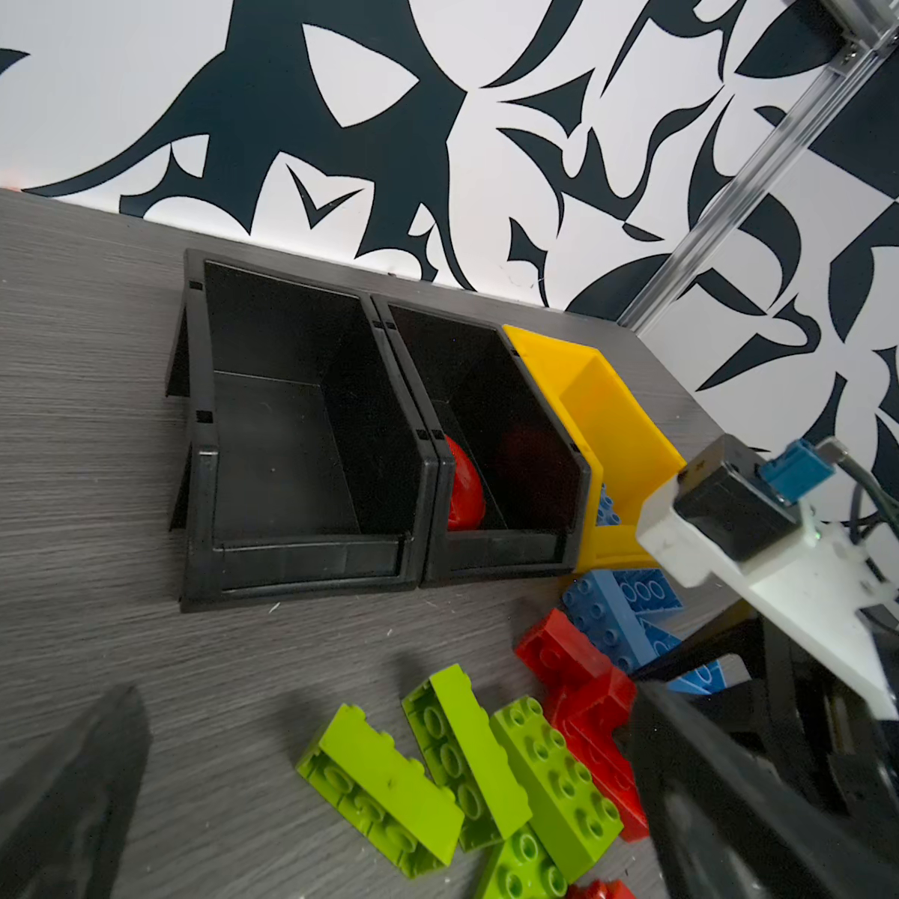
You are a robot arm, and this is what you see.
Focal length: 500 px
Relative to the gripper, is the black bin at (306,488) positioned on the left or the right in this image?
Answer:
left
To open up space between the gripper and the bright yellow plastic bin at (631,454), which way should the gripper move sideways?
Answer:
left
